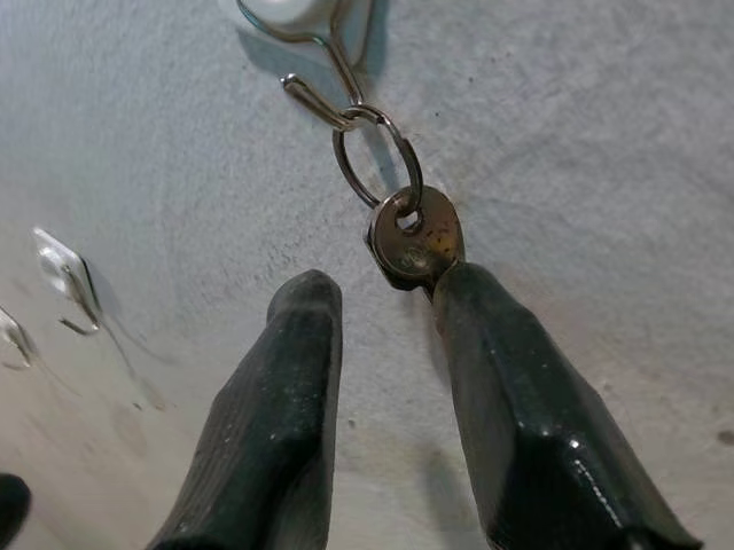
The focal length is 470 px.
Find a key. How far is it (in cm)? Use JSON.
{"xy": [414, 254], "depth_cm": 12.0}
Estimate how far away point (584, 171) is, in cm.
8.9
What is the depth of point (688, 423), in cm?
10.2
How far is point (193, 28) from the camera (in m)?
0.128
